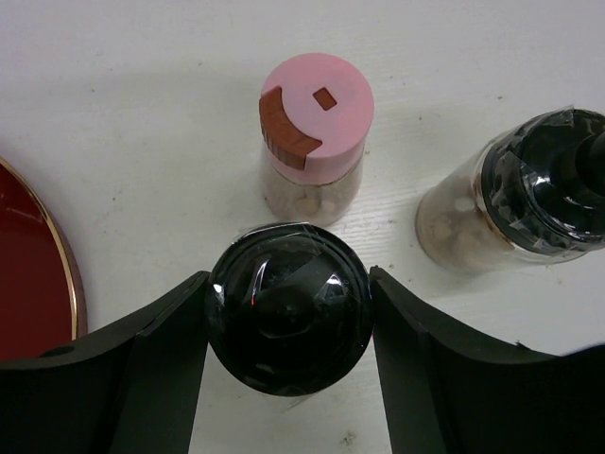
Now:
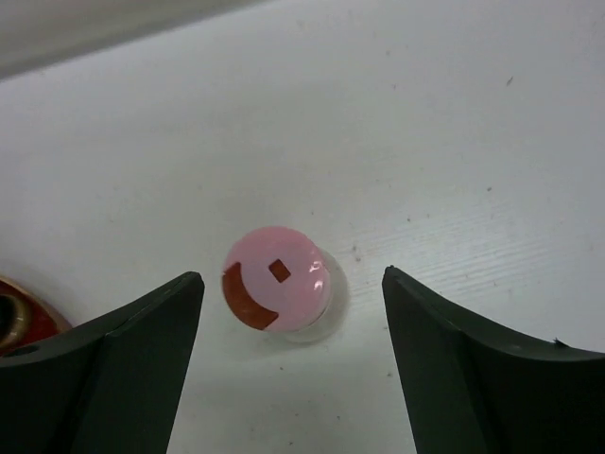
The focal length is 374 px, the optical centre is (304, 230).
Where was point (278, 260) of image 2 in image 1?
[324, 88]
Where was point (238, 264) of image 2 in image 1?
[279, 88]
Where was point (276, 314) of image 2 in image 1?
[319, 141]
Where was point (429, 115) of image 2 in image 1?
[450, 22]
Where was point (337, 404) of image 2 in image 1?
hidden
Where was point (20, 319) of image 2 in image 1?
out of view
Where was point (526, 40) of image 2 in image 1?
out of view
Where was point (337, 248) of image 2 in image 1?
hidden
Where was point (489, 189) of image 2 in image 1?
[500, 102]
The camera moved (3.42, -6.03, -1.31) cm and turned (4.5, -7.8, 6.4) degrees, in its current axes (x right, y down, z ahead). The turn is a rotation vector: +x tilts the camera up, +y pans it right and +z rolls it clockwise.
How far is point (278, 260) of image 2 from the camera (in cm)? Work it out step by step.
Match in image 1: (324, 88)
Lens distortion: small
With the camera's turn undone = (324, 88) rotated by (-4.5, 7.8, -6.4) degrees = (360, 115)
Shift in y = 115 - 260 = -145 px
Pixels from centre = 115 - 230 = -115 px
Depth = (focal length * move down - pixels from centre * move ahead) / shift = (374 * (-6.03) - (-115) * (-1.31)) / (-145) = (-2255.22 - 150.65) / (-145) = -2405.87 / (-145) = 16.6 cm
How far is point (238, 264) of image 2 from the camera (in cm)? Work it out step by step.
Match in image 1: (279, 88)
Lens distortion: small
With the camera's turn undone = (279, 88) rotated by (-4.5, 7.8, -6.4) degrees = (316, 122)
Shift in y = 122 - 264 = -142 px
Pixels from centre = 122 - 230 = -108 px
Depth = (focal length * move down - pixels from centre * move ahead) / shift = (374 * (-6.03) - (-108) * (-1.31)) / (-142) = (-2255.22 - 141.48) / (-142) = -2396.7 / (-142) = 16.9 cm
